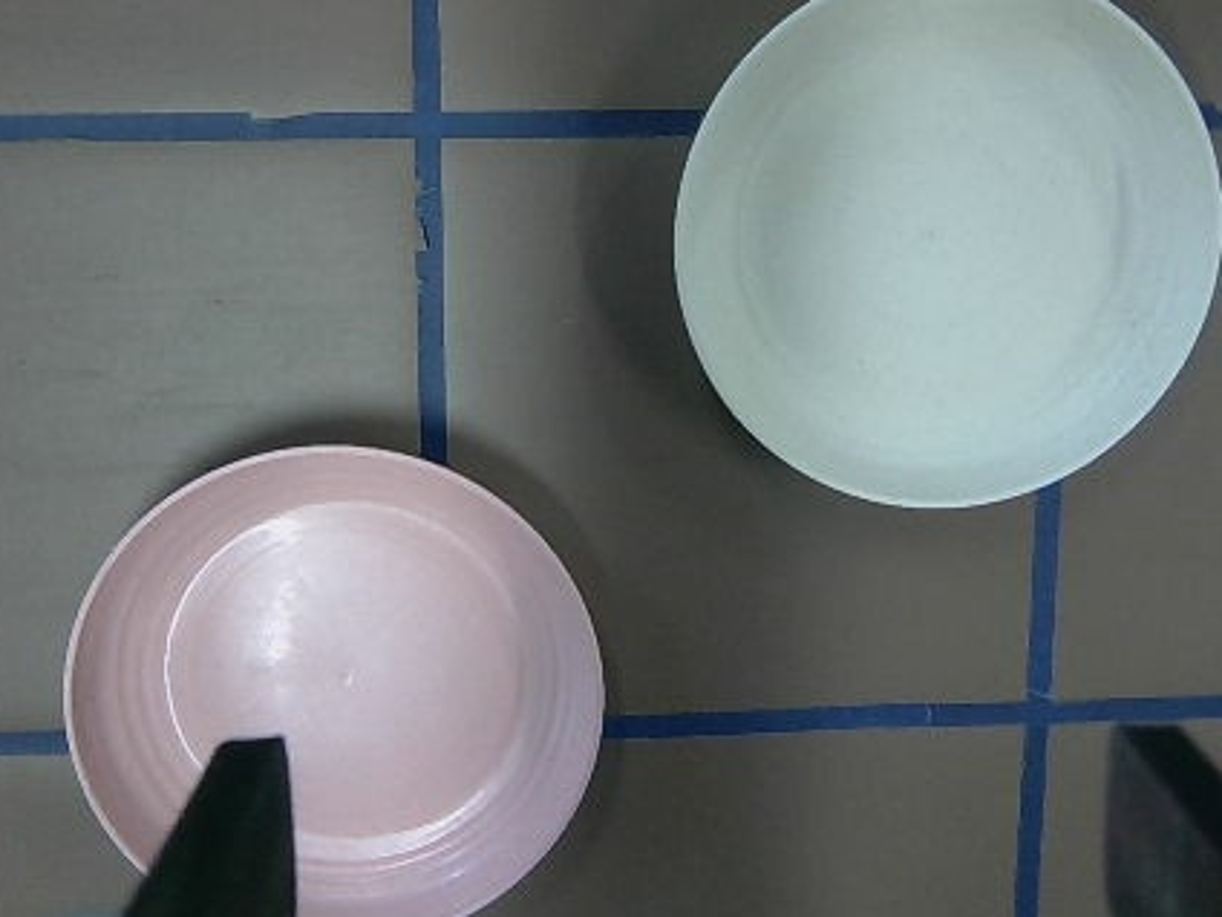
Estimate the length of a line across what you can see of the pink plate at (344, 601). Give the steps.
True size ≈ 20.7 cm
Edges: (100, 575), (575, 804)
Size in the image = √((575 − 100)² + (804 − 575)²) = 527 px
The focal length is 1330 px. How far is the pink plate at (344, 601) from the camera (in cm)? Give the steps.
Distance from the camera = focal length × true size / size in the image = 1330 × 20.7 / 527 = 52.2 cm
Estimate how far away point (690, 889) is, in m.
0.557
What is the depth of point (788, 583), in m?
0.535
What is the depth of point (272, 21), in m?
0.491
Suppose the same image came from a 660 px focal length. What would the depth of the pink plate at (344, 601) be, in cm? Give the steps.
Distance from the camera = focal length × true size / size in the image = 660 × 20.7 / 527 = 25.9 cm
